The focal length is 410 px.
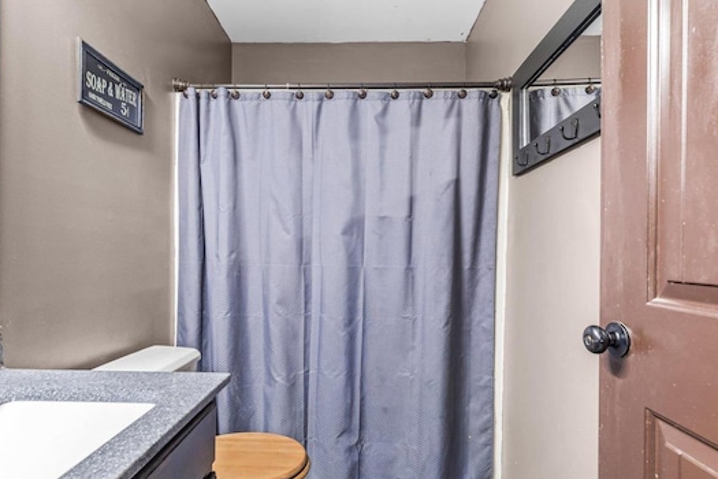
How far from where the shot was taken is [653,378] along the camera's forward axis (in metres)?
0.63

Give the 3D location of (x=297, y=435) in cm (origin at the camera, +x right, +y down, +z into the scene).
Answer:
(-27, 86, 177)

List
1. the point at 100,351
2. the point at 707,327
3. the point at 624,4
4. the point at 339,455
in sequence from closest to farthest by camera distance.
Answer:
1. the point at 707,327
2. the point at 624,4
3. the point at 100,351
4. the point at 339,455

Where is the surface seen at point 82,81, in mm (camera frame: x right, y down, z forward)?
(-791, -450, 1175)

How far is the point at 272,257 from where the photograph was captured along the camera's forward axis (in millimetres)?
1777

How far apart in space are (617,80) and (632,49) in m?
0.05

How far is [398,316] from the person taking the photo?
1765 mm

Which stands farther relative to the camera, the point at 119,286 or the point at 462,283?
the point at 462,283

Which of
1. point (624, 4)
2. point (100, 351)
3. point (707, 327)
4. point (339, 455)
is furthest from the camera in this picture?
point (339, 455)

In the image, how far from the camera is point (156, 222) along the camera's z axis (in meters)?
1.64

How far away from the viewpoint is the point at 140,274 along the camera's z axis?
151 cm

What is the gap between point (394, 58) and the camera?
2584 mm

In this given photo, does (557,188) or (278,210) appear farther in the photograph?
(278,210)

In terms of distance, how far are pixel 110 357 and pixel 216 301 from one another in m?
0.50

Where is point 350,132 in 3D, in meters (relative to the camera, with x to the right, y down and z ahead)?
(-0.04, -0.46, 1.79)

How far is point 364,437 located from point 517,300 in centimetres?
88

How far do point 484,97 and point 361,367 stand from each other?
49.3 inches

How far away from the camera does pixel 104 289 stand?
1.28 meters

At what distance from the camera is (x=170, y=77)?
1745mm

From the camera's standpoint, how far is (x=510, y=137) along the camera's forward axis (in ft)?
5.90

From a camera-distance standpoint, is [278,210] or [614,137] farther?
[278,210]

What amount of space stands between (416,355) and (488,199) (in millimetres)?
733

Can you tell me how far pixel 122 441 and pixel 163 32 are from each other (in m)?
1.65
